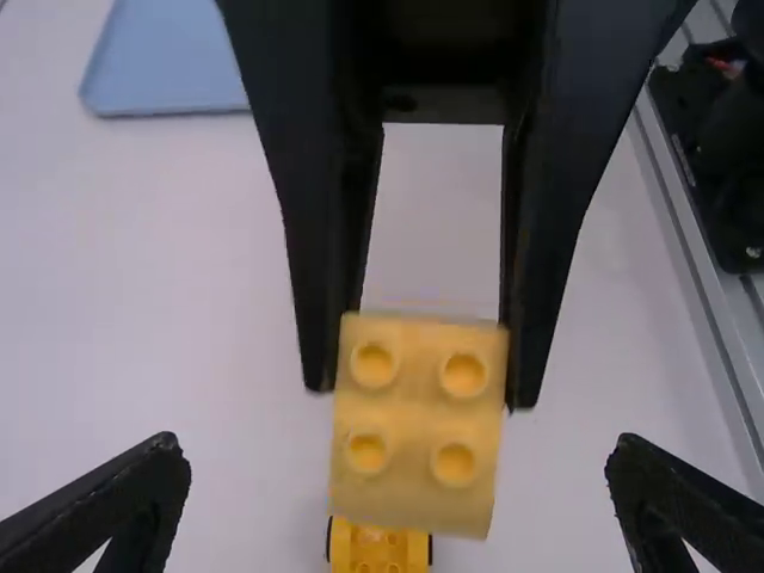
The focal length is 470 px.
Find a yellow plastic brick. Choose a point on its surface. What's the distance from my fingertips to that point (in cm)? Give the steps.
Where the fingertips would meet: at (394, 460), depth: about 9.5 cm
Yellow plastic brick: at (420, 382), depth: about 8.1 cm
Ahead = object depth - fingertip depth = 8.1 - 9.5 = -1.4 cm
Right of the fingertips: about 0.4 cm
Down from the fingertips: about -1.9 cm
Distance = sqrt(ahead^2 + right^2 + down^2) = sqrt((-1.4)^2 + 0.4^2 + (-1.9)^2) = 2.4 cm
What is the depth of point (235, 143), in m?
0.430
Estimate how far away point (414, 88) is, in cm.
11.5
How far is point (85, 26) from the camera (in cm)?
51.2
